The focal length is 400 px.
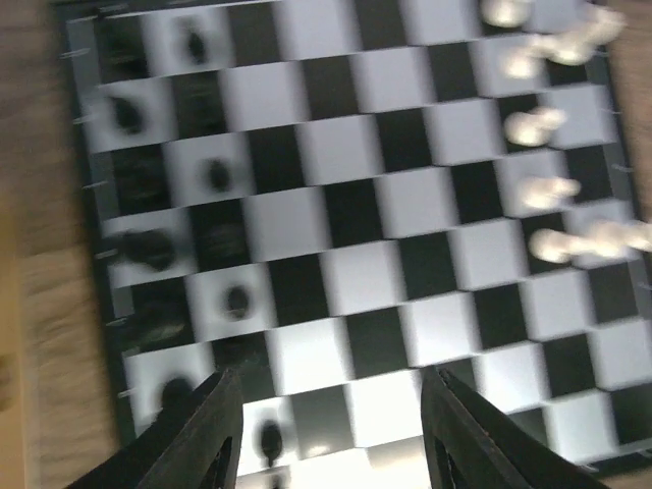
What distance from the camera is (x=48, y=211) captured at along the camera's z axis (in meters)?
0.195

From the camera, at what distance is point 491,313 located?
198 mm

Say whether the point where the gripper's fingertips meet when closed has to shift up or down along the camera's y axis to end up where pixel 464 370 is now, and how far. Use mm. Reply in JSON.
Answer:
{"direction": "down", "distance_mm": 25}

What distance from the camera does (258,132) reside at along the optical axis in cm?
19.2

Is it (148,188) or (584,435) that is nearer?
(148,188)

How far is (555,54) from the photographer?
0.677 feet

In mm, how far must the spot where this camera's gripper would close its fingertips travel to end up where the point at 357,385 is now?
100

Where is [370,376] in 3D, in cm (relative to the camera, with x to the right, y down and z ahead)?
(1.9, 6.1, 19.1)

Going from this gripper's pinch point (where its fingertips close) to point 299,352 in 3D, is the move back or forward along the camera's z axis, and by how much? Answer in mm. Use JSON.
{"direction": "forward", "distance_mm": 93}

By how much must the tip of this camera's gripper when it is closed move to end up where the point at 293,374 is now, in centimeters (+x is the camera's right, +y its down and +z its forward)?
(-1.8, 2.5, 9.2)

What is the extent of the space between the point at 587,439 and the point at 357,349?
128 mm

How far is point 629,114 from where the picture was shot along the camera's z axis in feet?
0.758

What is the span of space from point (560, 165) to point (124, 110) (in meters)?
0.216

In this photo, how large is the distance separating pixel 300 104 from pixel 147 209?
0.289ft

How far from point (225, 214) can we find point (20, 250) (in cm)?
10.2

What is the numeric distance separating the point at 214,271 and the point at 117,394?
0.230 ft

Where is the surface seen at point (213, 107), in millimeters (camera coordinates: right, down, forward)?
(-55, -66, 188)

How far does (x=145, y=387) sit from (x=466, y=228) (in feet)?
0.557

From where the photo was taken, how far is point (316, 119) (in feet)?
0.640

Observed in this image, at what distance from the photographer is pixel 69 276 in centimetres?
19.4

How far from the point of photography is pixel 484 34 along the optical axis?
0.678 ft

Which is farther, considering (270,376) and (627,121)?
(627,121)

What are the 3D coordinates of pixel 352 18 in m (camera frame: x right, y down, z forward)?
(0.012, -0.116, 0.200)

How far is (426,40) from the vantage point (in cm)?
20.3

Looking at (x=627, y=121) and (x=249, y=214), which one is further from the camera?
(x=627, y=121)
